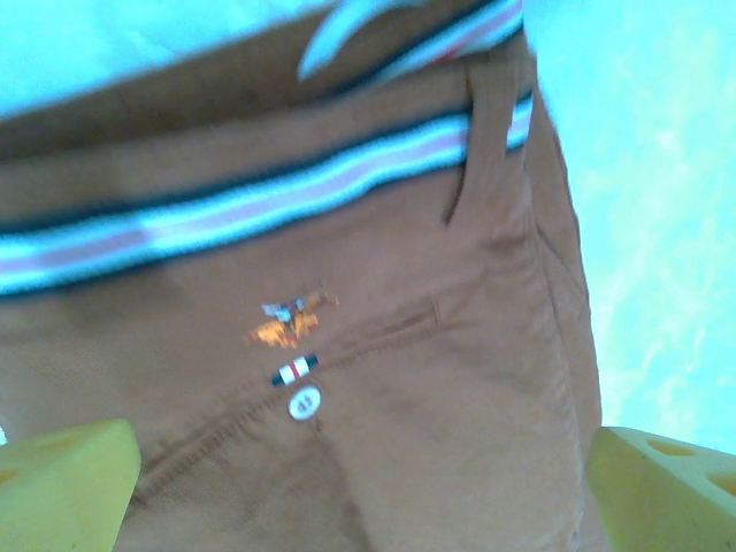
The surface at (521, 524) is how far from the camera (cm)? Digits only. 30.3
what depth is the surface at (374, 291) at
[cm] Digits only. 20.6
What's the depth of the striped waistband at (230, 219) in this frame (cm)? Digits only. 16.6
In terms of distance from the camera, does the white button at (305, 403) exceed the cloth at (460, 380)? no
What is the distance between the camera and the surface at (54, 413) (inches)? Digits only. 6.3
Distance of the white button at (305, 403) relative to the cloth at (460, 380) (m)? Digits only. 0.087
